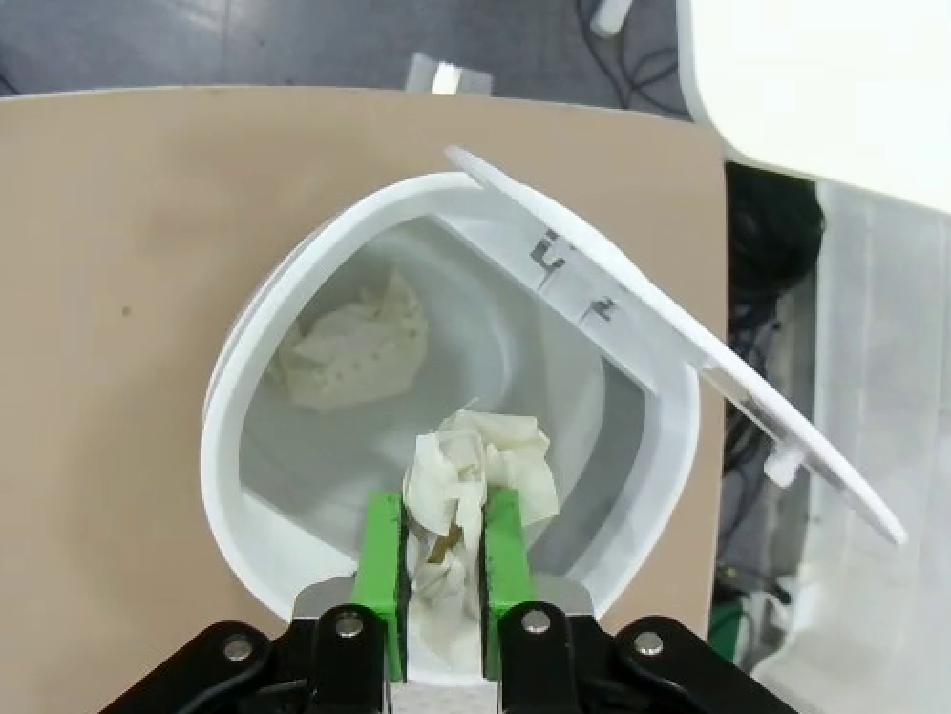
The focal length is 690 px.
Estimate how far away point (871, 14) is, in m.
0.405
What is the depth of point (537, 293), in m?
0.193
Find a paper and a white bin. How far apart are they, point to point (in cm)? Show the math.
Paper: pixel (363, 350), depth ≈ 27.1 cm
White bin: pixel (537, 277), depth ≈ 18.9 cm
Gap across the image ≈ 6.2 cm
Depth gap = 27.1 − 18.9 = 8.2 cm
Total distance = √(gap across the image² + depth gap²) = √(6.2² + 8.2²) = 10.3 cm
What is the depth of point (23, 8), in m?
0.946
